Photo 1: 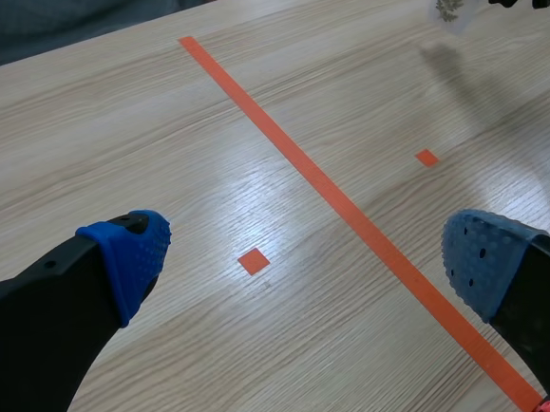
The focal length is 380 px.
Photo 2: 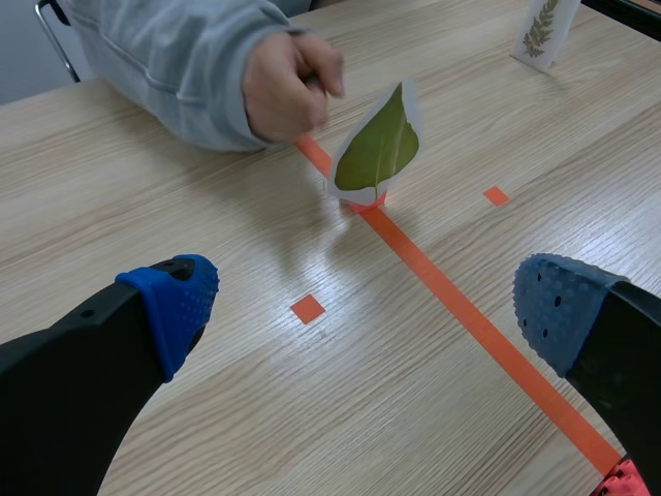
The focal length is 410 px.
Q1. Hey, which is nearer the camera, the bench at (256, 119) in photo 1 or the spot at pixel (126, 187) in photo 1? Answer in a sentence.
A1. The spot at pixel (126, 187) in photo 1 is closer to the camera.

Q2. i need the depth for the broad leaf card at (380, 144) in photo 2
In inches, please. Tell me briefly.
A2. About 11.9 inches from the camera.

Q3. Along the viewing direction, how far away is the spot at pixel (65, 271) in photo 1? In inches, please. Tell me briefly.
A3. 2.9 inches.

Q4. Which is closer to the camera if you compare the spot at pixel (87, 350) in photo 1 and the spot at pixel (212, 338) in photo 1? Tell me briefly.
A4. Should be the spot at pixel (87, 350) in photo 1.

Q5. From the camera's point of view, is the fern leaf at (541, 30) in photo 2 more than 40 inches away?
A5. nope

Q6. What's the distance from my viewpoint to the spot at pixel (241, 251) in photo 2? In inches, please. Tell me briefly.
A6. Roughly 13.6 inches from the viewpoint.

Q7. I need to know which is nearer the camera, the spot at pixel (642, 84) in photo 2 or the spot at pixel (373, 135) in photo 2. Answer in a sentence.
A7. The spot at pixel (373, 135) in photo 2 is closer.

